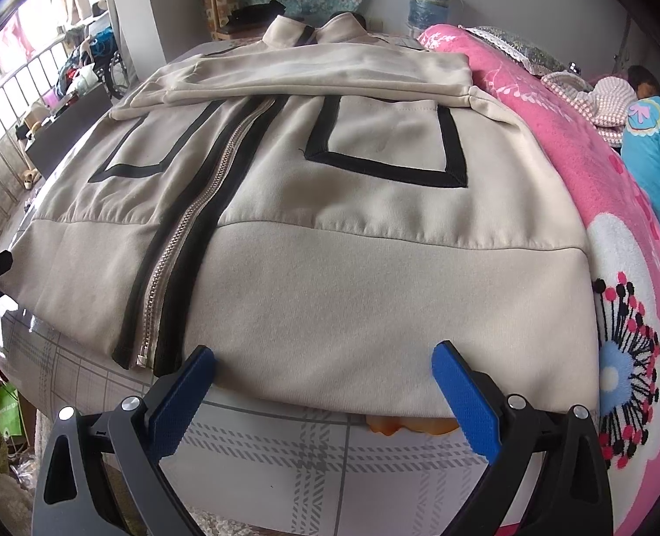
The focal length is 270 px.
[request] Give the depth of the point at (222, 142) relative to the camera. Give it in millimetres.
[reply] 176 mm
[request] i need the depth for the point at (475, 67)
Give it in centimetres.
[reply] 28.5 cm
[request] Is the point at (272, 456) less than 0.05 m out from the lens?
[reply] nope
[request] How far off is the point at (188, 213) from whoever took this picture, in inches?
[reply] 5.4 in
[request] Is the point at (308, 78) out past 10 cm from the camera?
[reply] yep
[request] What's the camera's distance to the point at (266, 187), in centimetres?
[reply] 14.1 cm
